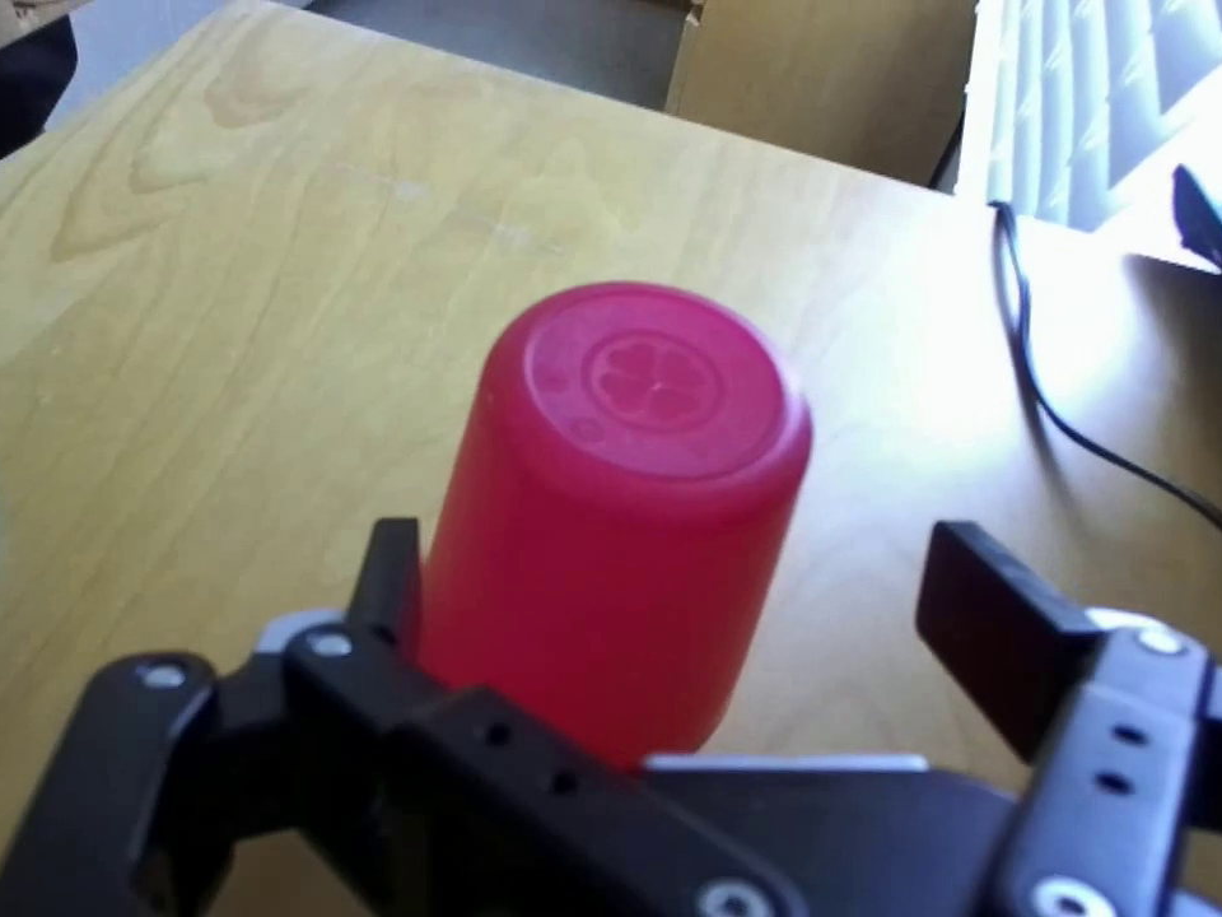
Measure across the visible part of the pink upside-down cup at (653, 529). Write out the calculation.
True size ≈ 5.8 cm
Edges: (454, 466), (776, 568)
Apparent size = sqrt((776 - 454)^2 + (568 - 466)^2) = 338 px
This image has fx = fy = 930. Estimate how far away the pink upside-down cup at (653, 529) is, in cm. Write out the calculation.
Distance = focal length * true size / apparent size = 930 * 5.8 / 338 = 16.0 cm
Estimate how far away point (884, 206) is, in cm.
34.1
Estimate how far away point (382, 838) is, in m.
0.10
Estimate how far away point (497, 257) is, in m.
0.30
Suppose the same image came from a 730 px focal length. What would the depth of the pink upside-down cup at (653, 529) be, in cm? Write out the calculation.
Distance = focal length * true size / apparent size = 730 * 5.8 / 338 = 12.5 cm
